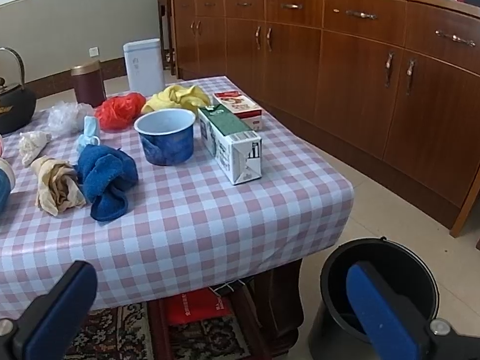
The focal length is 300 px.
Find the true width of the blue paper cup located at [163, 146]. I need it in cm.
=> About 6.8 centimeters across.
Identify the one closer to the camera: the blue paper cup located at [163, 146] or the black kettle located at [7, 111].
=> The blue paper cup is in front.
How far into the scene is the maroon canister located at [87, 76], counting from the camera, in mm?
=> 570 millimeters or so.
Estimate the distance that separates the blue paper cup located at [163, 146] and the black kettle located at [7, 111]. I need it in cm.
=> I'd say 41.5 centimeters.
